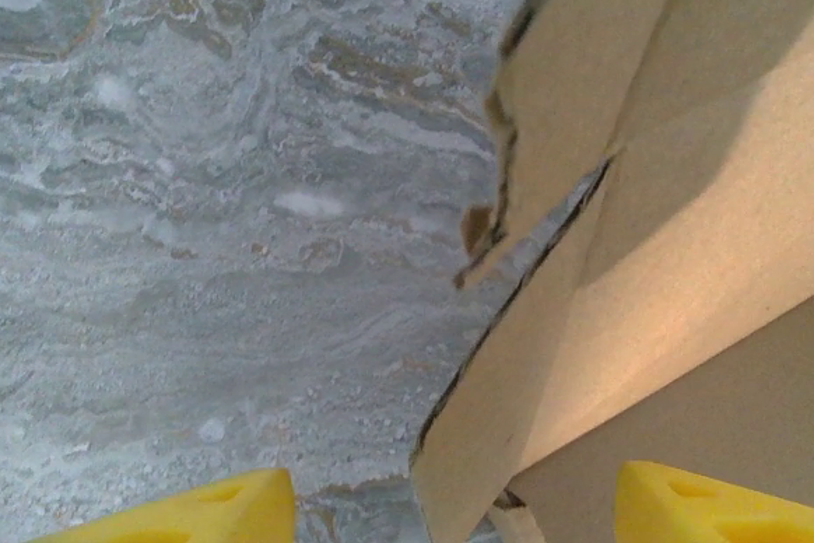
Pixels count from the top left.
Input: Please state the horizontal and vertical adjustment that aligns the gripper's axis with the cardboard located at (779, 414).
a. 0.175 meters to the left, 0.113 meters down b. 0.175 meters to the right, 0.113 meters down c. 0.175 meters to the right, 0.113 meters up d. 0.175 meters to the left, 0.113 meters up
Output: b
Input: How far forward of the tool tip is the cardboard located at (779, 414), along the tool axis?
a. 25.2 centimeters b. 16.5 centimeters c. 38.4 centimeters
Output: b
